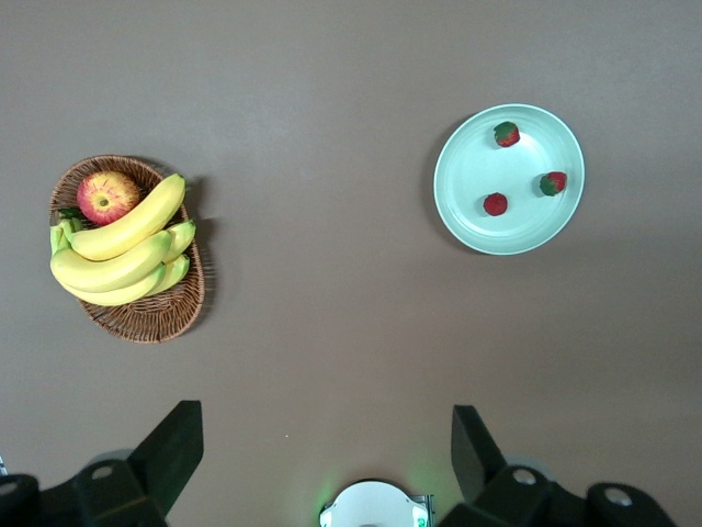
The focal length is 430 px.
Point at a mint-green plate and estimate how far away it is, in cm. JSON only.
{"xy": [476, 169], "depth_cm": 58.4}
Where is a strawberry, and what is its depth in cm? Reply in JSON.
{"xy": [506, 132], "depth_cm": 54.7}
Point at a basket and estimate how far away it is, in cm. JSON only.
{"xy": [155, 318], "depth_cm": 65.4}
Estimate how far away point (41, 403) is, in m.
0.717
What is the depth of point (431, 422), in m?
0.691
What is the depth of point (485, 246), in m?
0.598
